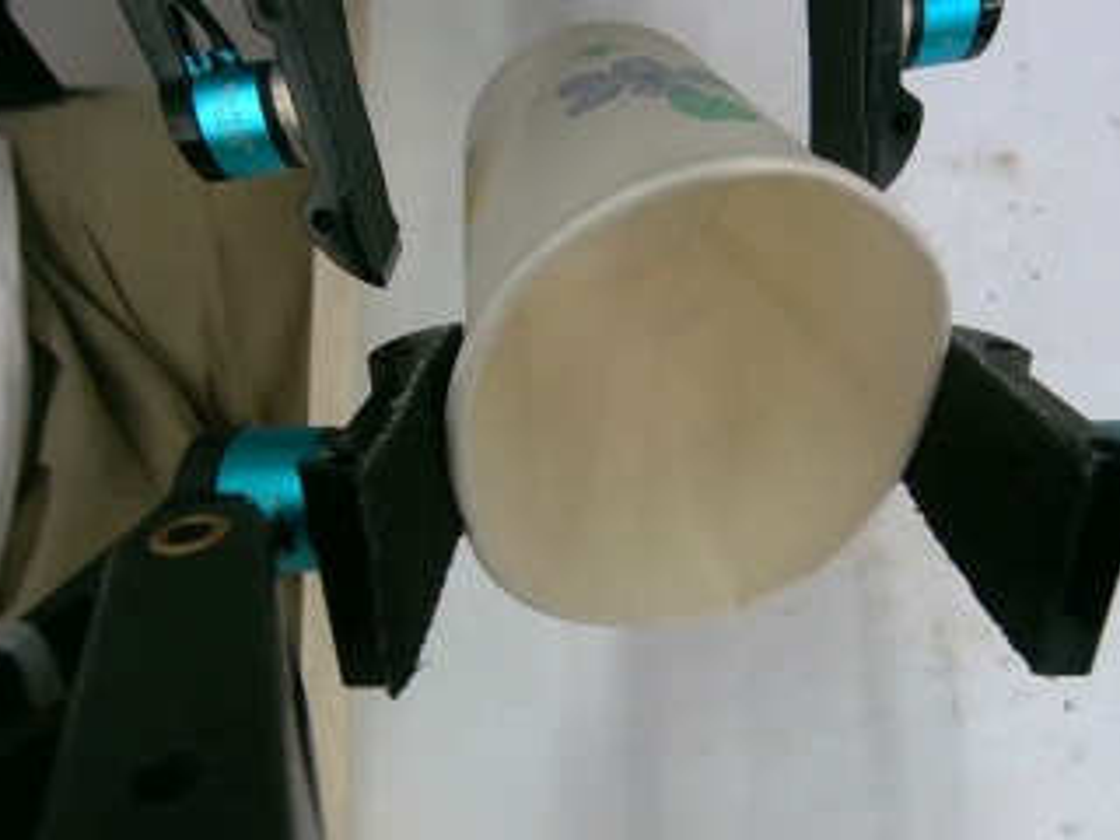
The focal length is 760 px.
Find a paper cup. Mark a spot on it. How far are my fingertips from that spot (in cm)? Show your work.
Where the fingertips would meet: pixel (689, 463), depth ≈ 11.2 cm
Paper cup: pixel (708, 306), depth ≈ 13.6 cm
Ahead = object depth − fingertip depth = 13.6 − 11.2 = 2.4 cm
Right of the fingertips ≈ 0.5 cm
Down from the fingertips ≈ -2.7 cm
Straight-line distance = √(ahead² + right² + down²) = √(2.4² + 0.5² + (-2.7)²) = 3.6 cm
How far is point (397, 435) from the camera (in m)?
0.07
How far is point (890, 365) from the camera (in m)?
0.10
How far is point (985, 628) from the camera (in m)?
0.22
